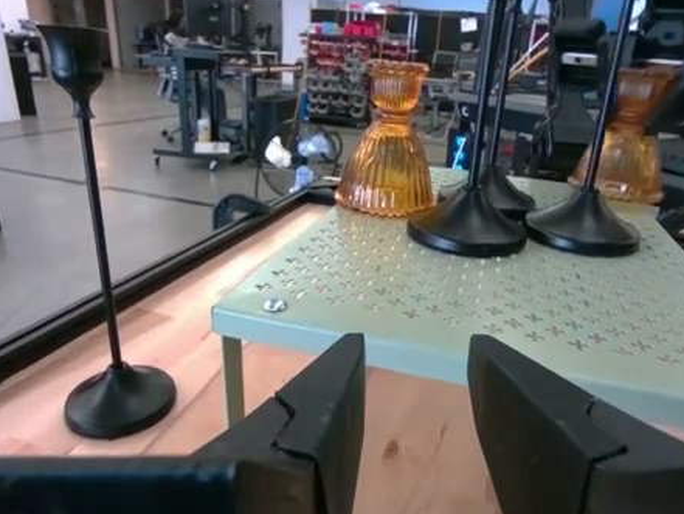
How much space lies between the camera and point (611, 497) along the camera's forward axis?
52mm

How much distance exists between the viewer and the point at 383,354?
190 mm

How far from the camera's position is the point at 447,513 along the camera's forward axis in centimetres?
27.6

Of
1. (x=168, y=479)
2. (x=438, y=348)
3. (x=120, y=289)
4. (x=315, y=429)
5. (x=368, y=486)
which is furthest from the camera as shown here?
(x=120, y=289)

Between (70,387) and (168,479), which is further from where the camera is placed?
(70,387)

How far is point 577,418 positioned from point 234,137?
381.9 centimetres

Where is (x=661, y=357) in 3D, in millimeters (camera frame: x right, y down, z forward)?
(122, 38, 182)

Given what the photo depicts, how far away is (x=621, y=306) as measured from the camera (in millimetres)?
218

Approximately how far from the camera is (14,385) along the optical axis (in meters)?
0.375

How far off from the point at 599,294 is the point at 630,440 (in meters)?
0.190

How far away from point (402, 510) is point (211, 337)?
22.4cm

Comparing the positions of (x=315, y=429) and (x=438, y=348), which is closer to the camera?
(x=315, y=429)

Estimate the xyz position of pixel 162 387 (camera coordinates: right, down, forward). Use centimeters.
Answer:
(-12.7, 9.2, 36.1)

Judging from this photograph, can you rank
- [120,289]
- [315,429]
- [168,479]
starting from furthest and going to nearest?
[120,289] > [315,429] > [168,479]

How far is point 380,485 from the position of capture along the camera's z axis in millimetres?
295

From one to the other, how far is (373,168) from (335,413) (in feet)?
0.879

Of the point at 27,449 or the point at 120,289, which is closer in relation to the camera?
the point at 27,449

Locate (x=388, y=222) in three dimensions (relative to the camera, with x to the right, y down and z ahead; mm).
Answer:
(29, -21, 310)

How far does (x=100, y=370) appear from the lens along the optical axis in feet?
1.284

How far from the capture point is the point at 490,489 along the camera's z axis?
29.0cm

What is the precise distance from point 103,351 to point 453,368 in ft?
1.082

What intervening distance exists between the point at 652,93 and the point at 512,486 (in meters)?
0.366

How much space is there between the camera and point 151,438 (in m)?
0.329
